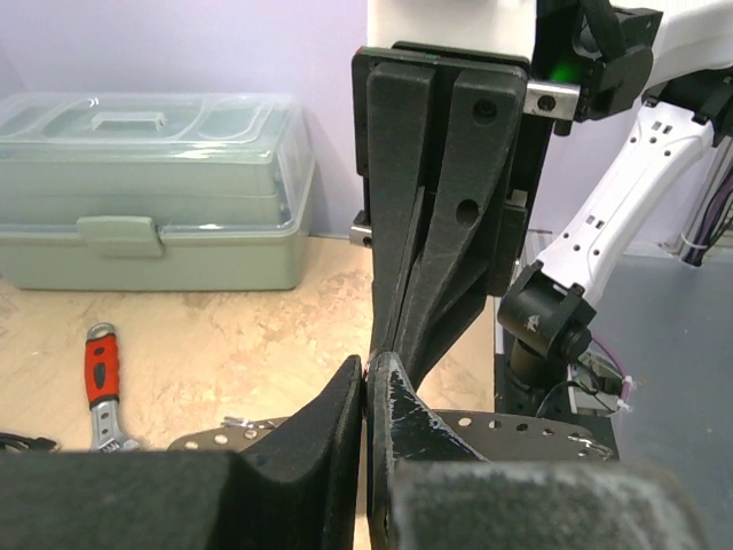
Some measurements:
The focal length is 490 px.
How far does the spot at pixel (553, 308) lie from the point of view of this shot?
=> around 45.4 centimetres
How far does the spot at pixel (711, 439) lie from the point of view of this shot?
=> around 48.9 centimetres
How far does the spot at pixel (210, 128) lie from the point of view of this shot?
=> around 61.3 centimetres
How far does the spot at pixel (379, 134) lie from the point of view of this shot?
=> around 16.7 centimetres
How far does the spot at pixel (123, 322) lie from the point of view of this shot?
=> around 66.3 centimetres
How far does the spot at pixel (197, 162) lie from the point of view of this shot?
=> around 57.3 centimetres
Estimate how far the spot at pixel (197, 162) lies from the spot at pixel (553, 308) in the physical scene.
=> around 41.9 centimetres
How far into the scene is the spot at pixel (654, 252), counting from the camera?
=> around 73.0 centimetres
